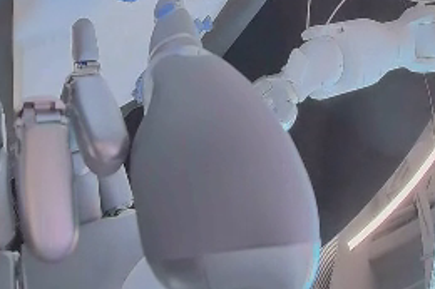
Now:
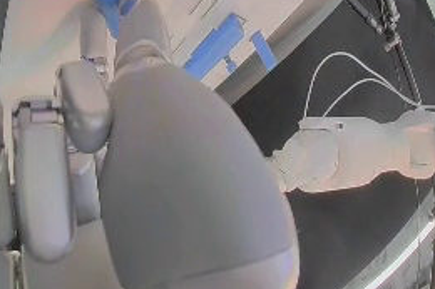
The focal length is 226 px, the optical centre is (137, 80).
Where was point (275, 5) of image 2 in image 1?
out of view
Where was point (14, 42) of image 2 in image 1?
out of view
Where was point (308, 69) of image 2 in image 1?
out of view
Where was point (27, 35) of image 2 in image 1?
out of view
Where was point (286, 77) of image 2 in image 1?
out of view
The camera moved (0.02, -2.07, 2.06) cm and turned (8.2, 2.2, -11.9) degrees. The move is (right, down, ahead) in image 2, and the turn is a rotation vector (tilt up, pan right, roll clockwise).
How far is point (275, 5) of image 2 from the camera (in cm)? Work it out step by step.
In image 1: out of view, so can't triangulate
Estimated depth ≈ 25.3 cm
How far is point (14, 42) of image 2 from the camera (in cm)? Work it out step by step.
In image 1: out of view, so can't triangulate
Estimated depth ≈ 11.5 cm
